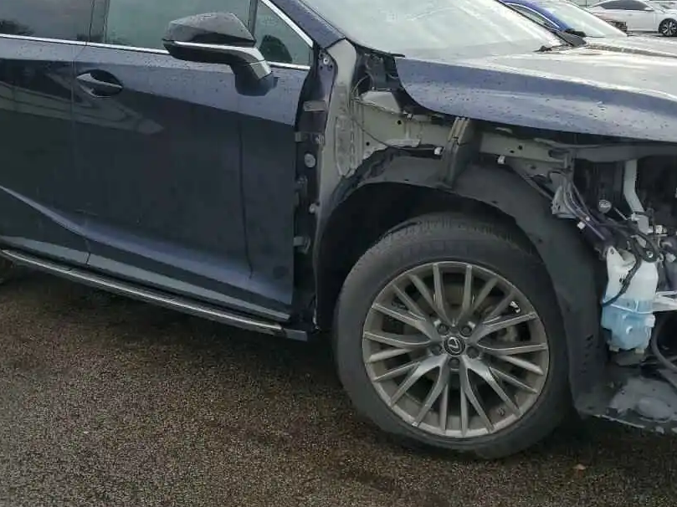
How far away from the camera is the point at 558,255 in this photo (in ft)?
8.53

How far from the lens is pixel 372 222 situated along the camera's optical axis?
3.08 metres

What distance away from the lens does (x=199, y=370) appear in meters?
3.75

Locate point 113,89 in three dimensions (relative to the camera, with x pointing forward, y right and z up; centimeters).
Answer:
(348, -91, 67)

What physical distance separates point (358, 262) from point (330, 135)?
447mm

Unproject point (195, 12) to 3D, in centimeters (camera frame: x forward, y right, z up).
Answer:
(335, -56, 95)

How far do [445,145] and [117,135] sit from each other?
1.48m

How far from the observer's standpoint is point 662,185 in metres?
2.66

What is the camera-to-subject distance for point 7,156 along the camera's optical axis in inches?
159

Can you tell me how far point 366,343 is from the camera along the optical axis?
9.71ft

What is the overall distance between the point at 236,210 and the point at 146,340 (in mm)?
1171

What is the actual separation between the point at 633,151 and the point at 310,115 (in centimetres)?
109

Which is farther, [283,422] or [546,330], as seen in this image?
[283,422]

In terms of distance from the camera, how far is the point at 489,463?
2938 mm

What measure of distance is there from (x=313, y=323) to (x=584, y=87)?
128 centimetres

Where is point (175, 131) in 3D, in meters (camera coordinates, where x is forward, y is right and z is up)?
(3.30, -0.63, 0.47)

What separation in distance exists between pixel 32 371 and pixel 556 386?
229cm

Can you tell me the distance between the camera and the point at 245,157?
312 centimetres

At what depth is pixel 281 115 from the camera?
9.85 feet

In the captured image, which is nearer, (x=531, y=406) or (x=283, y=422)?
(x=531, y=406)
